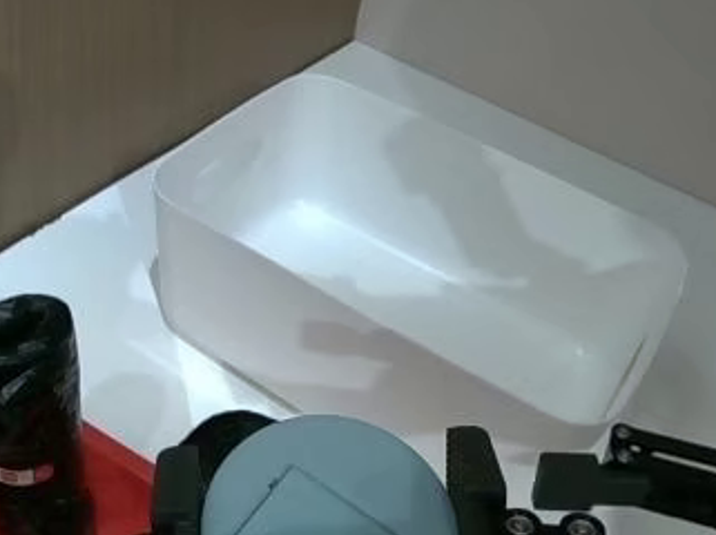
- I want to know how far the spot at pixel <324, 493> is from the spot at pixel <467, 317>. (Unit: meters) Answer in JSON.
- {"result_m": 0.484}
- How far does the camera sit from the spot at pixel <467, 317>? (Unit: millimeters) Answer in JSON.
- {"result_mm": 656}
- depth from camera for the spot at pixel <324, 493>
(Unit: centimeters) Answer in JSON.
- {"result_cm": 18.0}
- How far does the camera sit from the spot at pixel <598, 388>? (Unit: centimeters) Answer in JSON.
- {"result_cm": 61.5}
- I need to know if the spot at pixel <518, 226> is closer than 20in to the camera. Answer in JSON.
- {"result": false}
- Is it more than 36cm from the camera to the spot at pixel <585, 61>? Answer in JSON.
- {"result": true}
